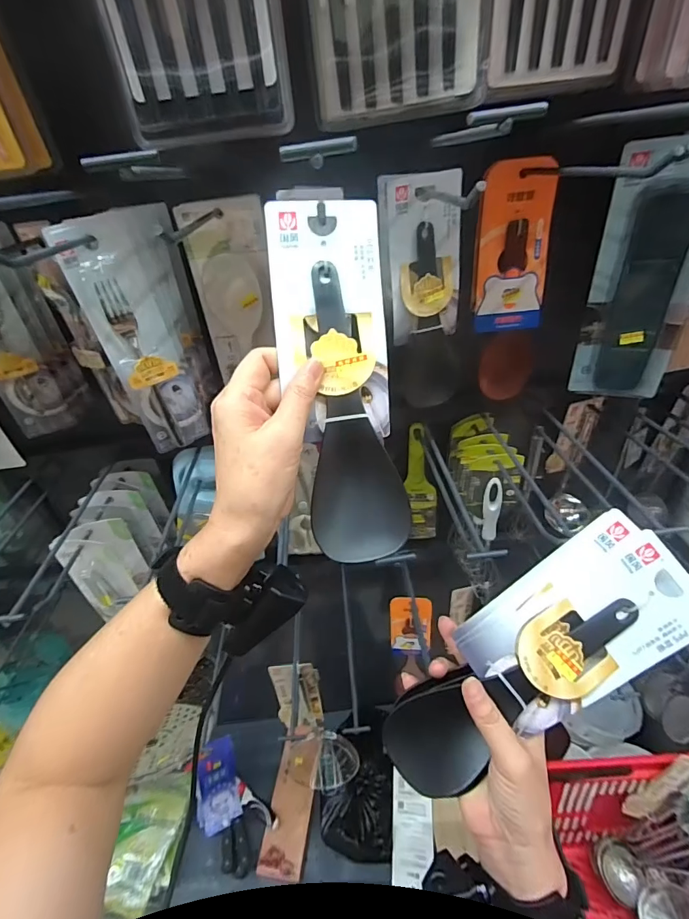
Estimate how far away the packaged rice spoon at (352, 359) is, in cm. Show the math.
Edge pixels: (318, 199), (359, 564)
Physical size across the view ≈ 24.9 cm
Apparent size = sqrt((359 - 318)^2 + (564 - 199)^2) = 367 px
Focal length ≈ 430 px
Depth = focal length * physical size / apparent size = 430 * 24.9 / 367 = 29.2 cm
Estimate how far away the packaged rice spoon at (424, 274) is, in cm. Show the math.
Edge pixels: (420, 173), (420, 410)
Physical size across the view ≈ 25.6 cm
Apparent size = 410 - 173 = 237 px
Depth = focal length * physical size / apparent size = 430 * 25.6 / 237 = 46.4 cm
